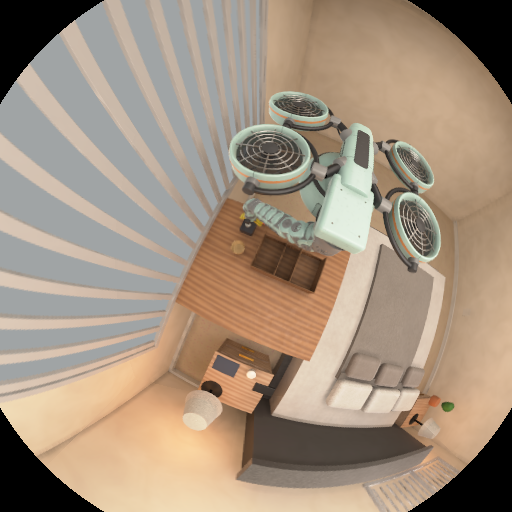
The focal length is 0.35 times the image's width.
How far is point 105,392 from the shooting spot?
576mm

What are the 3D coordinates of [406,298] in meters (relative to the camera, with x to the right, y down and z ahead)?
(1.542, 0.435, 1.347)

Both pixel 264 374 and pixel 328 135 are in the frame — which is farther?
pixel 328 135

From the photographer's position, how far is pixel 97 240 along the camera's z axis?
408 mm

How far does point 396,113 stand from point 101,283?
3360mm

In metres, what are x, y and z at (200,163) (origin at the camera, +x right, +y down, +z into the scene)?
(-0.279, -0.465, 0.790)

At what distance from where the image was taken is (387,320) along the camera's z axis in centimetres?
130.9

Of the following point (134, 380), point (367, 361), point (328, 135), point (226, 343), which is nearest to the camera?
point (134, 380)

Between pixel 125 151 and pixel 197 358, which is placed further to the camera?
pixel 197 358

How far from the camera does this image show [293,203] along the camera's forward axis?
213.9 centimetres

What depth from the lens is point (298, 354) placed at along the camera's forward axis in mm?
1047

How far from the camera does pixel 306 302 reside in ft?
3.691

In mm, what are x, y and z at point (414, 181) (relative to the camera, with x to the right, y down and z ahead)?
(599, -282, 448)

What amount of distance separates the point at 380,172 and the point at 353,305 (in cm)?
240.5

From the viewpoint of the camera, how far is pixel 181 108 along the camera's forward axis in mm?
460

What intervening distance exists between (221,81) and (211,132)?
0.874 ft

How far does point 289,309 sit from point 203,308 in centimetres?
56.6

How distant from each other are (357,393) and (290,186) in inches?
68.89

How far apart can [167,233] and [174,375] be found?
1751mm

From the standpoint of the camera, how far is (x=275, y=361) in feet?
5.687

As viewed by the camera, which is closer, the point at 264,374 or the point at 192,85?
the point at 192,85

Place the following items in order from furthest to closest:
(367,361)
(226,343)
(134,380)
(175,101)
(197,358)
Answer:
(197,358), (226,343), (367,361), (134,380), (175,101)

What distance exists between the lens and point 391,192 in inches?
17.35
